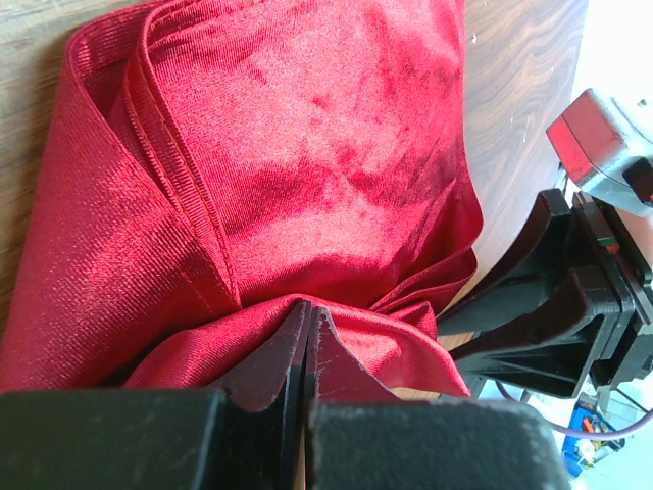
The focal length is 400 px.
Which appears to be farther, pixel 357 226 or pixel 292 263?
pixel 357 226

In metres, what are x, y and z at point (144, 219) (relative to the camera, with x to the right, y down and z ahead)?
(-0.038, -0.006, 0.079)

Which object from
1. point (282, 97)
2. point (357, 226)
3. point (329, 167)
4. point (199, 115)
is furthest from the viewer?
point (357, 226)

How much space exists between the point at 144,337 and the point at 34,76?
0.188ft

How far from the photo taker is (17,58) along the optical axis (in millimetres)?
69

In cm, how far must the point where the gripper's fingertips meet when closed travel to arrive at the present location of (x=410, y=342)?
7.5

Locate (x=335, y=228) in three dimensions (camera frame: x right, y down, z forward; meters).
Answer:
(0.001, -0.008, 0.155)

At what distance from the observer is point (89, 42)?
0.07 meters

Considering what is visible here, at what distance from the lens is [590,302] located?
166 mm

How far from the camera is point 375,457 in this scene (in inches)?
1.20

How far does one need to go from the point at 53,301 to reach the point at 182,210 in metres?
0.03

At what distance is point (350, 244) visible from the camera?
16.4 cm

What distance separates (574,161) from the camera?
0.492 feet

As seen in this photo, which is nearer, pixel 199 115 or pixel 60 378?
pixel 60 378

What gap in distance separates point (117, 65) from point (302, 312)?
0.09 meters

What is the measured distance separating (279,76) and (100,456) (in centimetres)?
11.0

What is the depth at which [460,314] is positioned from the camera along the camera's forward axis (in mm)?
263

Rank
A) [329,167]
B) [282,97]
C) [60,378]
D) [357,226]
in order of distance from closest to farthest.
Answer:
[60,378], [282,97], [329,167], [357,226]

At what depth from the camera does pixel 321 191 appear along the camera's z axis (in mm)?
144

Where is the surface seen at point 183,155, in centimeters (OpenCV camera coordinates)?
(-3.3, -2.1, 8.8)

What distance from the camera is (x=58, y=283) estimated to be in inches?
2.89

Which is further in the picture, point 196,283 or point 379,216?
point 379,216

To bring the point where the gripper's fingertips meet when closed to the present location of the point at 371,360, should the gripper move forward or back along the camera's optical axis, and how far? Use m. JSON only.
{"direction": "forward", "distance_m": 0.035}

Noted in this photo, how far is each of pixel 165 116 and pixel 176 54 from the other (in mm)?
20

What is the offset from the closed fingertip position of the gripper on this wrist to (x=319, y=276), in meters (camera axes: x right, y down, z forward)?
(0.003, -0.014, 0.005)

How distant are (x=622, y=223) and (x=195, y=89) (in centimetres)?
18.9

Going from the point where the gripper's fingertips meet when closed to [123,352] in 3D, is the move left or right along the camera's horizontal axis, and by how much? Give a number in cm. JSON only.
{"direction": "left", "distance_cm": 3.9}
